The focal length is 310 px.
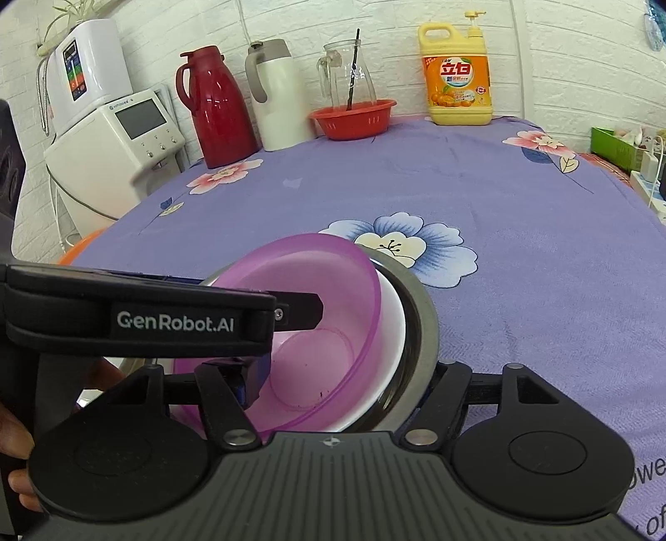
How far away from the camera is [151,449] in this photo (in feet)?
0.153

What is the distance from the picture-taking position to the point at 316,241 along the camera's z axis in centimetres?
14.4

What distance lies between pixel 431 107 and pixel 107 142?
787 millimetres

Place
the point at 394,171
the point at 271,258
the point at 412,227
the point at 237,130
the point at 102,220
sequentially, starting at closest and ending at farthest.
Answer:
the point at 271,258, the point at 412,227, the point at 394,171, the point at 237,130, the point at 102,220

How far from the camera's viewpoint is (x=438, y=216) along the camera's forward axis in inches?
10.84

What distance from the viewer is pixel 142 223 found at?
1.483 feet

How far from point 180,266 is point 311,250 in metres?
0.218

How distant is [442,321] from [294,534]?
16.1cm

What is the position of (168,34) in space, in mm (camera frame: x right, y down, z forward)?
(-474, -683, 597)

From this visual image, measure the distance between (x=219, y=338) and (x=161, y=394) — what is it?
0.076ft

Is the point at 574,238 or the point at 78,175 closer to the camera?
the point at 574,238

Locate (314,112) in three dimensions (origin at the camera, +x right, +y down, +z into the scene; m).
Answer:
(-0.043, -0.354, 0.623)

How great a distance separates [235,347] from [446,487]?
6.3 cm

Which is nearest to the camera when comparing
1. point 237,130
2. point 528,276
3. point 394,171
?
point 528,276

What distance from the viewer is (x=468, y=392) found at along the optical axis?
0.083 meters

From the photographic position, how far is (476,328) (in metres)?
0.167

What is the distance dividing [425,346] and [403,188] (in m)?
0.267

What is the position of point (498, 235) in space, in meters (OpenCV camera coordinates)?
(0.137, -0.031, 0.233)

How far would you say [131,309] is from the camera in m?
0.061

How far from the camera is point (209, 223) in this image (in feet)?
1.224

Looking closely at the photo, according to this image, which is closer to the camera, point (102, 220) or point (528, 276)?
point (528, 276)

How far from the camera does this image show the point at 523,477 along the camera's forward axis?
3.9 cm

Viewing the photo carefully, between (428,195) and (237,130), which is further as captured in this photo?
(237,130)
